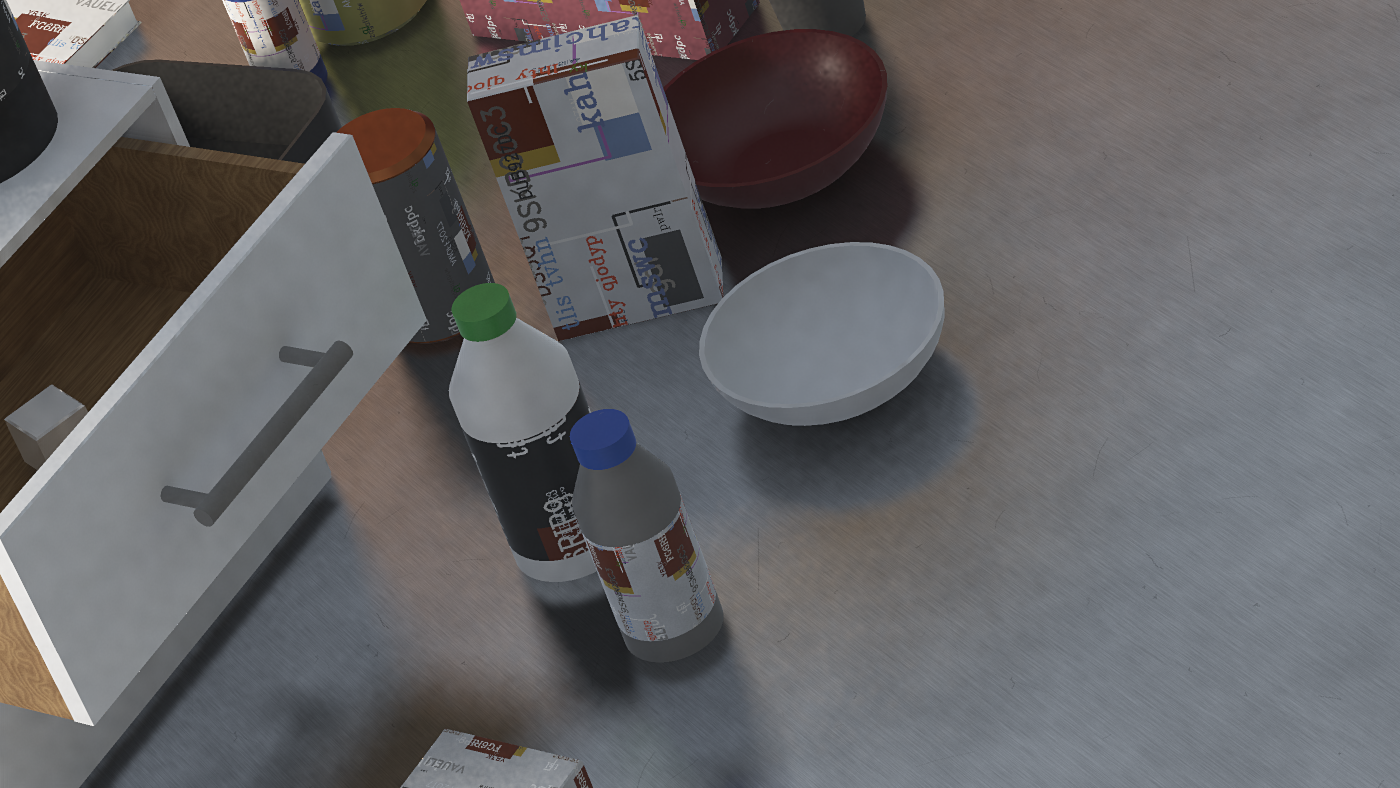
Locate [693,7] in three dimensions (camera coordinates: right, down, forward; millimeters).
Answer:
(-4, -226, 2553)

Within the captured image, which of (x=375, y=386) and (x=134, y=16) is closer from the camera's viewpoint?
(x=375, y=386)

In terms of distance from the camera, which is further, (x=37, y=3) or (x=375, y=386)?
(x=37, y=3)

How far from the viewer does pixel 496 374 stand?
218.2 centimetres

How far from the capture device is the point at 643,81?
2304mm

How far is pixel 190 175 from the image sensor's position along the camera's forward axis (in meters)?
2.22

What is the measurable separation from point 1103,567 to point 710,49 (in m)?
0.54

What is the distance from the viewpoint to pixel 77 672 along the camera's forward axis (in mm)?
2029

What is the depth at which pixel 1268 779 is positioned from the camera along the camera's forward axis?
2.01 m

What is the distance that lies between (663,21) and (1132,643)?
62.3 cm

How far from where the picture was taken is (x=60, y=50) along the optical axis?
2.75m

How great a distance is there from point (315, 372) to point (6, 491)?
8.06 inches

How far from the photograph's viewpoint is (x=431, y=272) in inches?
94.77

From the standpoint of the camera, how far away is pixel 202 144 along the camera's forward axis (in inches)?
104.51

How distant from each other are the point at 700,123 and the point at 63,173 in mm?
461

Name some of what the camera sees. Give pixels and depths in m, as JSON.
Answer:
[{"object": "bottle", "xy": [521, 430], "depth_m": 2.191}]

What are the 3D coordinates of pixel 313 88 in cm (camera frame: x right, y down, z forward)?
(-22.8, -18.0, 258.0)
